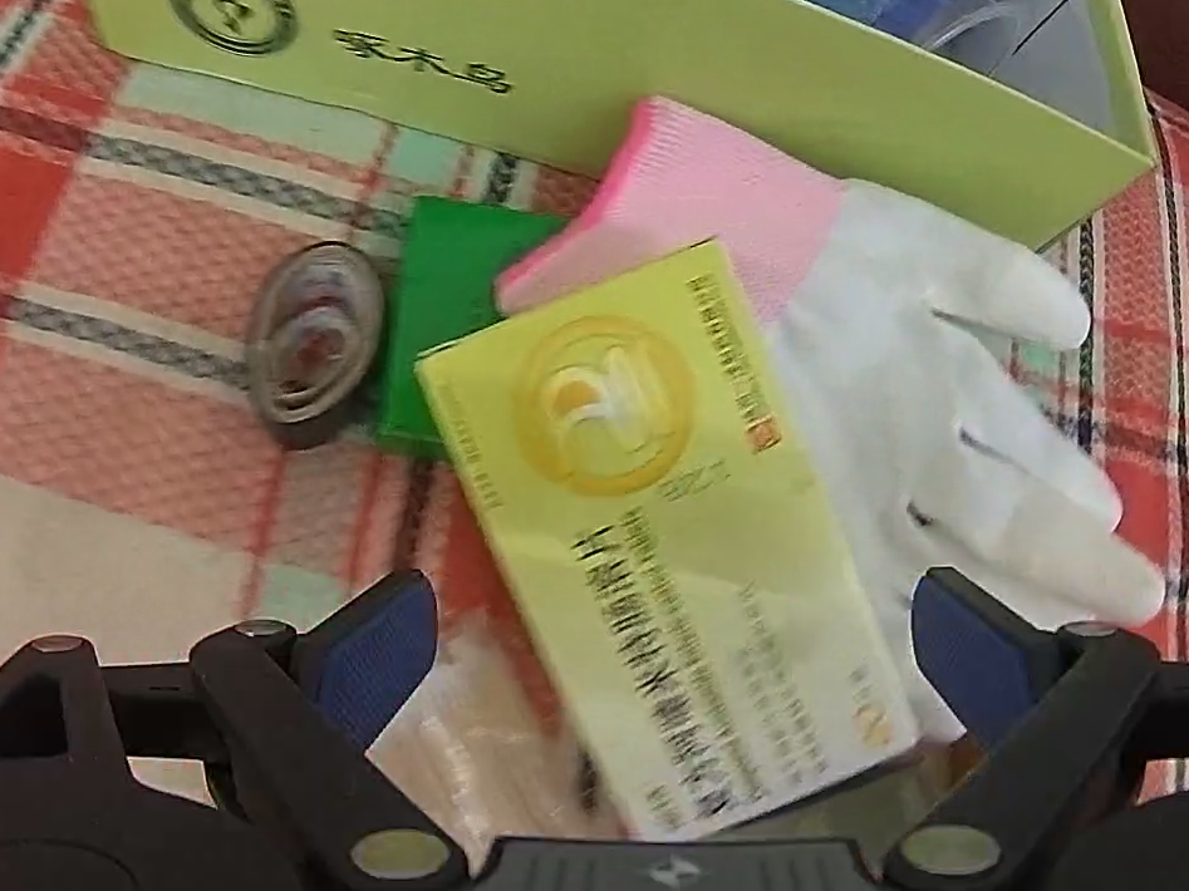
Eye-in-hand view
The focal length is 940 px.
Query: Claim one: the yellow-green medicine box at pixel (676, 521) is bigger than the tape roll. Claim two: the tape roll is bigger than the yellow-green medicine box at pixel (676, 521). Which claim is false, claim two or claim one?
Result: claim two
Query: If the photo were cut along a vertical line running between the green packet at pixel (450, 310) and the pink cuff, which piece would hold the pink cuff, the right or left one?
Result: right
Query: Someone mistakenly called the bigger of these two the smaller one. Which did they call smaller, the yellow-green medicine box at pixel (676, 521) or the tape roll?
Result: the yellow-green medicine box
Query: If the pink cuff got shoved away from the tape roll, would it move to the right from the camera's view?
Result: yes
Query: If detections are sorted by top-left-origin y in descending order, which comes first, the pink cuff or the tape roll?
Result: the tape roll
